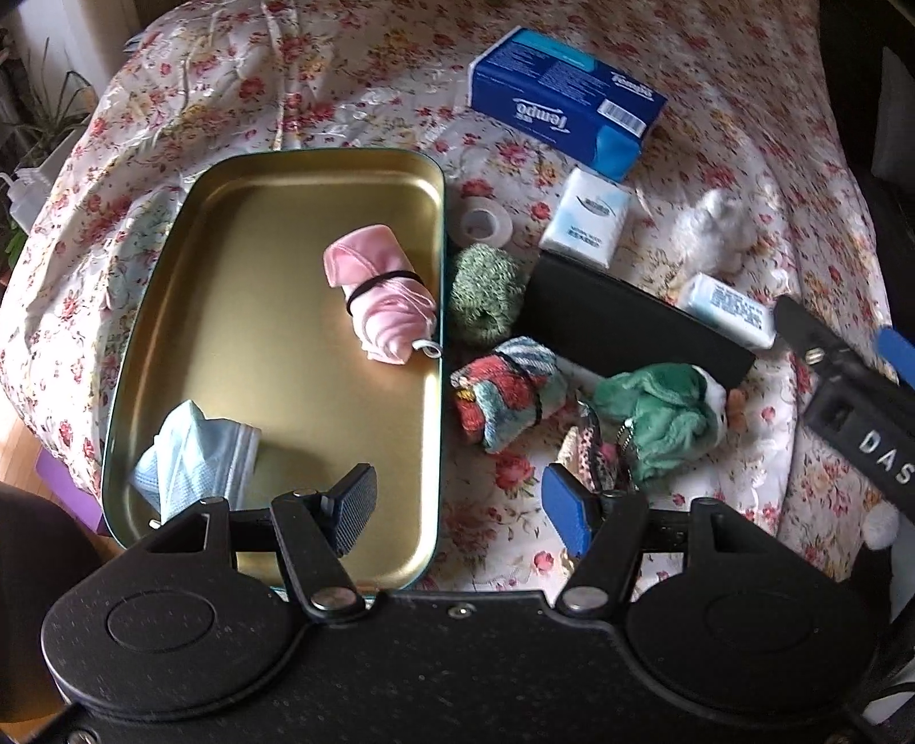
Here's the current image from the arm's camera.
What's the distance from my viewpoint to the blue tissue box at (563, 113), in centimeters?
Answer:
Estimated at 29.3cm.
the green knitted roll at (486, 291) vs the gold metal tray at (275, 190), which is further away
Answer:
The gold metal tray is farther.
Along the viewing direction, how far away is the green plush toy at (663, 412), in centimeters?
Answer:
Somewhere near 21.3cm.
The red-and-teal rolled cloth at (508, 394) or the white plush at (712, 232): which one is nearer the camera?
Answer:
The red-and-teal rolled cloth is nearer the lens.
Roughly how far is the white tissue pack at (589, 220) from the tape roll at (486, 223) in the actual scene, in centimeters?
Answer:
It comes to 7.7cm.
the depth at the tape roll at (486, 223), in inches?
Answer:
It's about 11.5in away.
